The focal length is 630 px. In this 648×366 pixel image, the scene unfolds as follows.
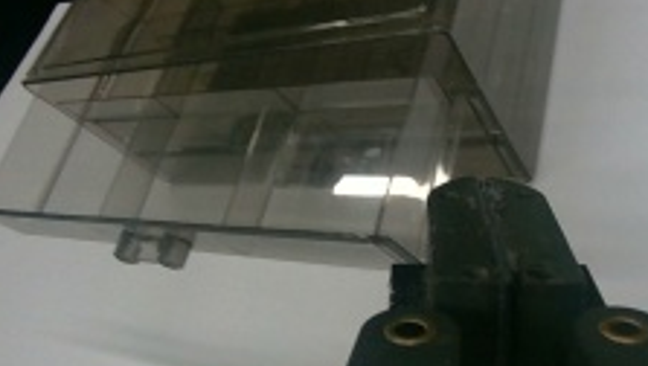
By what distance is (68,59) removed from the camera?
1.083 feet

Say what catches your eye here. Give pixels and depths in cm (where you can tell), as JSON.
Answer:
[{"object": "box", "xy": [292, 94]}, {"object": "small handle", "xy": [152, 245], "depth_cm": 25.4}]

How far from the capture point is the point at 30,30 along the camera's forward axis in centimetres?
70.4

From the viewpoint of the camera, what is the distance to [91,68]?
30.9 cm

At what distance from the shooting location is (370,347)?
0.07 meters

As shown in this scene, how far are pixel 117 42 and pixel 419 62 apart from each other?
17.0cm

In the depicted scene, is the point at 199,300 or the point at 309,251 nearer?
the point at 309,251

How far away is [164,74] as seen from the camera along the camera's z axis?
0.31 metres

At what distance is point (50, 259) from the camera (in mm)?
439

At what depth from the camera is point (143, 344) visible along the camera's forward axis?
35.6cm

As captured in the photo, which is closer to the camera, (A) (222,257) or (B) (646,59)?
(B) (646,59)

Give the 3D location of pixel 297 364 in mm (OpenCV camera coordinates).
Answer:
(-11, 84, 296)

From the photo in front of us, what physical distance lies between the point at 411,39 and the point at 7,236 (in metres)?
0.38

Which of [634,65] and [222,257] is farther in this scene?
[222,257]

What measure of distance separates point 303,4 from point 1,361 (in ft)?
0.99

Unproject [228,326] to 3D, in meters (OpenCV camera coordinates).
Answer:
(-0.047, 0.073, 0.329)

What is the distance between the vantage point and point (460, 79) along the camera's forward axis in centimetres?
21.7

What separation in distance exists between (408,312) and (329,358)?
22.0 centimetres
